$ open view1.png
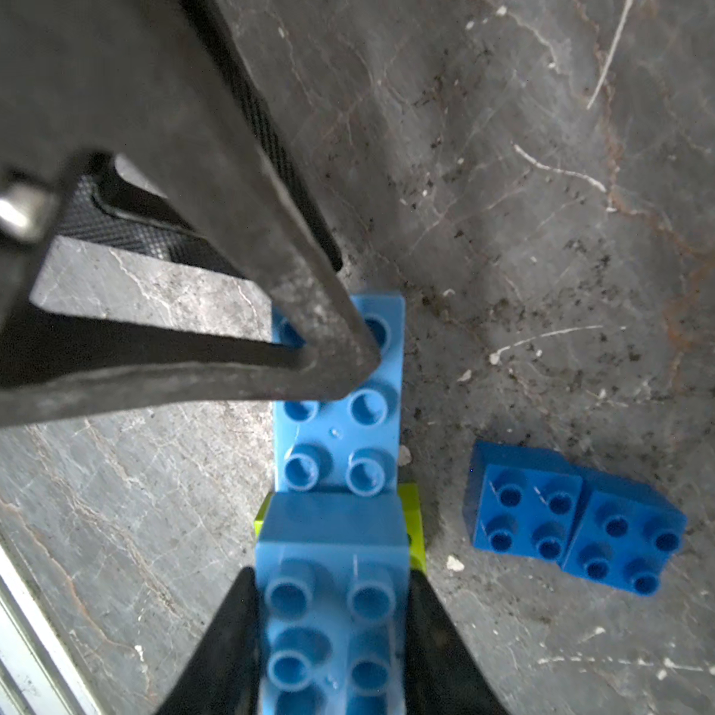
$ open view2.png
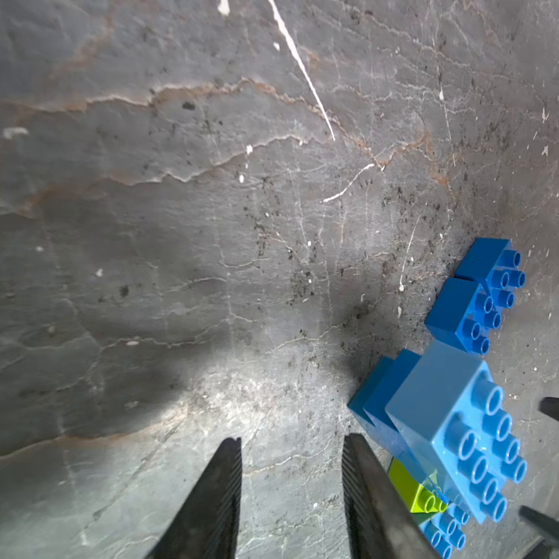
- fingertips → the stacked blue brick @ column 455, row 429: 2 in
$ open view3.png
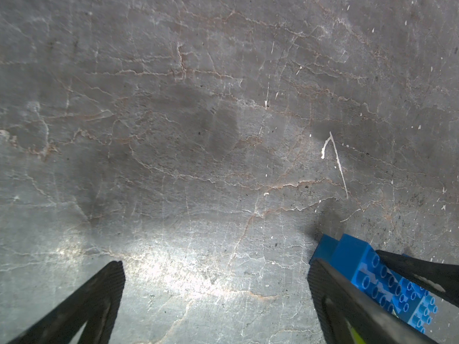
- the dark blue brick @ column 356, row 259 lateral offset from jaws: 4 in right
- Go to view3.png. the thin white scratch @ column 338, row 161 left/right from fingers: 5 in right
